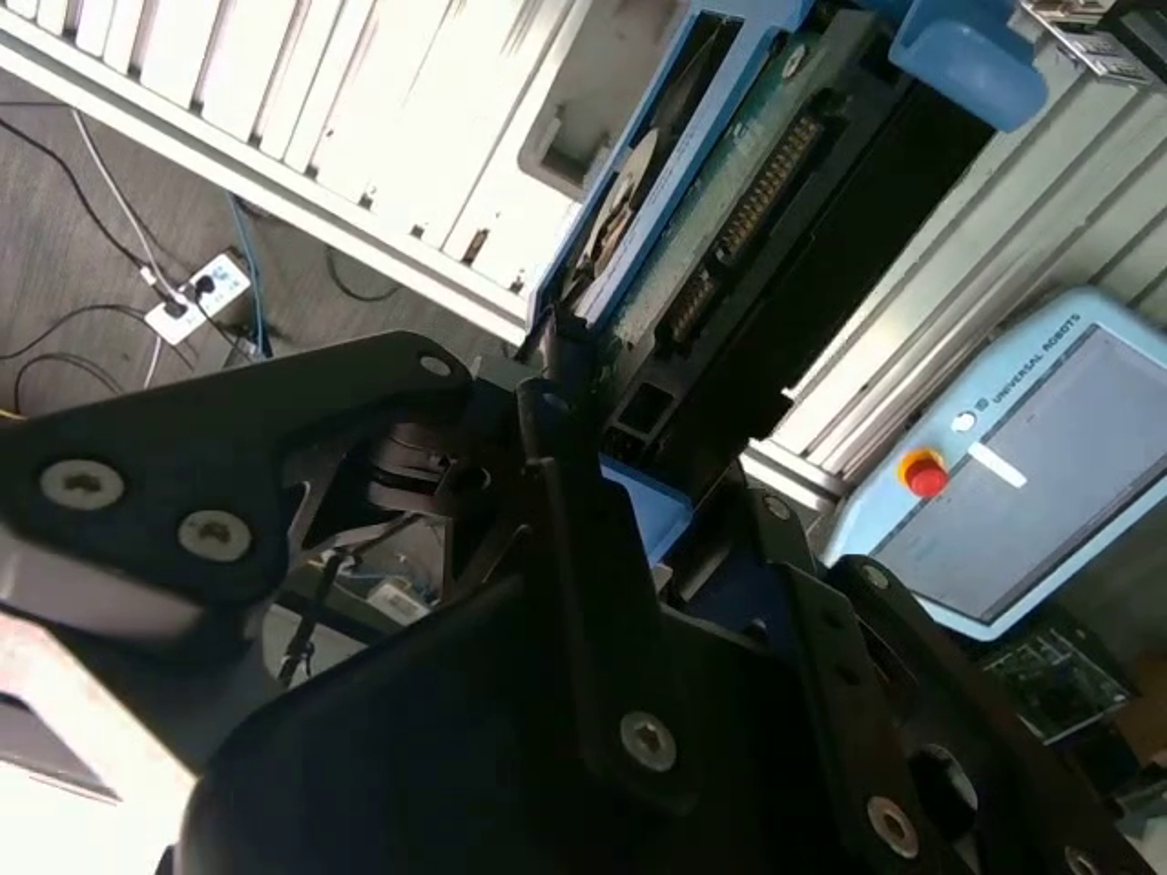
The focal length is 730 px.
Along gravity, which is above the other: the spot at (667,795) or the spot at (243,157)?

spot at (667,795)

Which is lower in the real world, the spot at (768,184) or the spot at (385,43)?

spot at (385,43)

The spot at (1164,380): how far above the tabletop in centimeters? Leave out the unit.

3.0

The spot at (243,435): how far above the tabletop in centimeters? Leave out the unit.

44.3

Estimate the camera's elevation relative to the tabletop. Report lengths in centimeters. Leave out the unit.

51.1

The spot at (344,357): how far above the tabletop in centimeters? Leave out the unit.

42.0

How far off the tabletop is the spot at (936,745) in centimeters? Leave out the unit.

45.0

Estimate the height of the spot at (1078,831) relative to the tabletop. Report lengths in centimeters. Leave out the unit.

46.4

